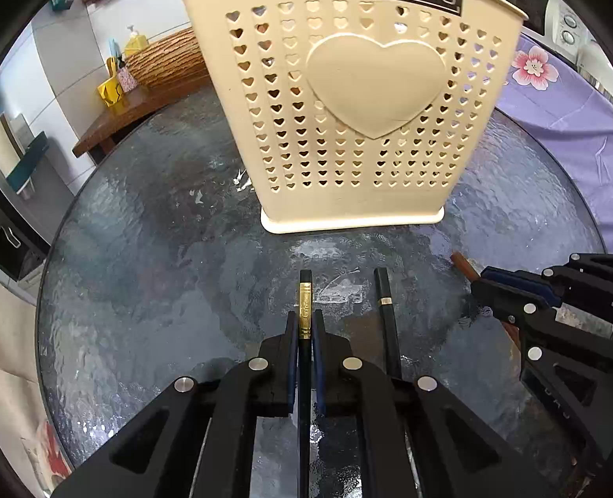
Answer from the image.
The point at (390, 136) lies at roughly 10 centimetres from the camera.
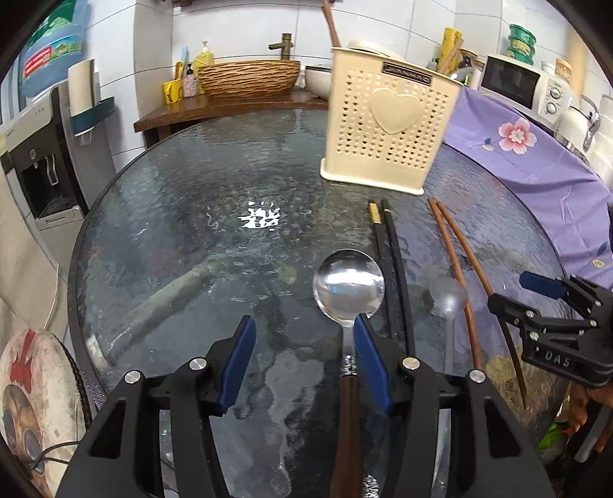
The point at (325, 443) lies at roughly 9 centimetres from the camera.
